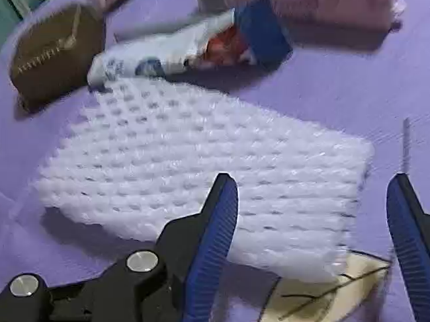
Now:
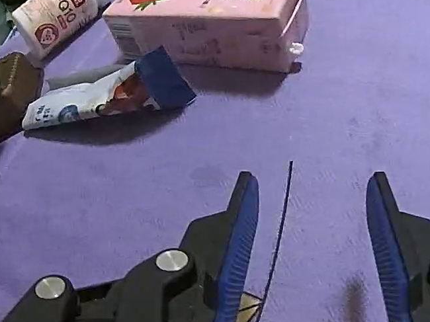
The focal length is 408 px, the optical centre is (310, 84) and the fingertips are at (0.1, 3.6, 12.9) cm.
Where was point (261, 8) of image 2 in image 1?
out of view
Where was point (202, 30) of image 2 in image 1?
out of view
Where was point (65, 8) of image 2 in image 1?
out of view
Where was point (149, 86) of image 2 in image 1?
[248, 38]
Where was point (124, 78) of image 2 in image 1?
[221, 29]
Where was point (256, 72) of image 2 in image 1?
[354, 28]
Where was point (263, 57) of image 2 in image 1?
[367, 12]
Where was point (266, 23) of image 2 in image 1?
out of view
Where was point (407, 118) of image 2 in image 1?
out of view
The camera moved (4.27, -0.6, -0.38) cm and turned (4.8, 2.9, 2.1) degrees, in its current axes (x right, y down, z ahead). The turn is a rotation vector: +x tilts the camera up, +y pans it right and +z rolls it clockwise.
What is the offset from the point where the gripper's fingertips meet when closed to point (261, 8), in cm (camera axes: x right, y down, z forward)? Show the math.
Match in image 1: out of view, so can't triangulate
Depth ≈ 20.9 cm
Right of the camera = (x - centre x) * depth / focal length = (261 - 310) * 20.9 / 408 = -2.5 cm
Down from the camera = (y - centre y) * depth / focal length = (8 - 84) * 20.9 / 408 = -3.9 cm
Offset = (right, down, depth) - fingertips = (-2.5, -3.9, 20.9) - (0.1, 3.6, 12.9) = (-2.6, -7.5, 8.0) cm
If I closed now, would that point be between the fingertips? no
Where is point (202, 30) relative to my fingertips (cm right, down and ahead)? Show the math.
Match in image 1: out of view, so can't triangulate
Depth ≈ 21.9 cm
Right of the camera ≈ -6.0 cm
Down from the camera ≈ -3.0 cm
Offset = (right, down, depth) - fingertips = (-6.0, -3.0, 21.9) - (0.1, 3.6, 12.9) = (-6.1, -6.6, 9.0) cm
If I closed now, would that point be between the fingertips? no
